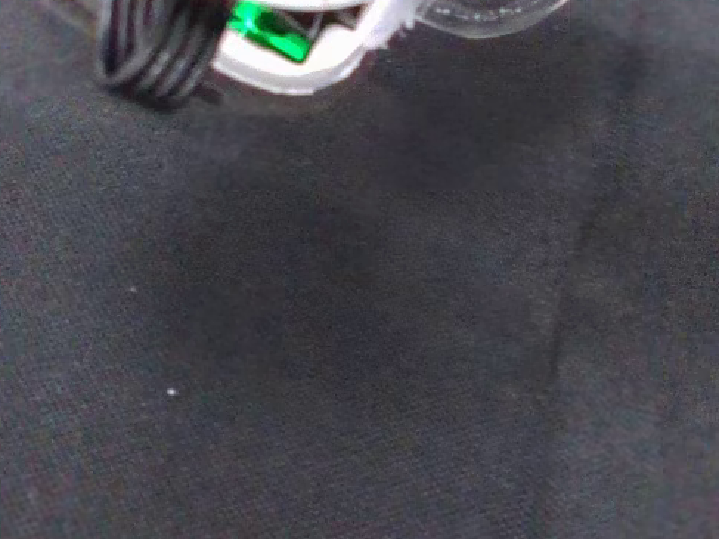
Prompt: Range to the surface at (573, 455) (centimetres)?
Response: The surface at (573, 455) sits about 11.5 centimetres away.

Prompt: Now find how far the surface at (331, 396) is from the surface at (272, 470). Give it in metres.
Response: I'd say 0.012 metres.

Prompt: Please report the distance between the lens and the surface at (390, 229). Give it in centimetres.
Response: Looks like 13.2 centimetres.

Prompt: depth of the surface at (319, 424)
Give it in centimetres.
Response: I'd say 11.6 centimetres.

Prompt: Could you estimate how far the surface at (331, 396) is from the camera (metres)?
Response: About 0.118 metres.

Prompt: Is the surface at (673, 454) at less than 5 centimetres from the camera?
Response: No

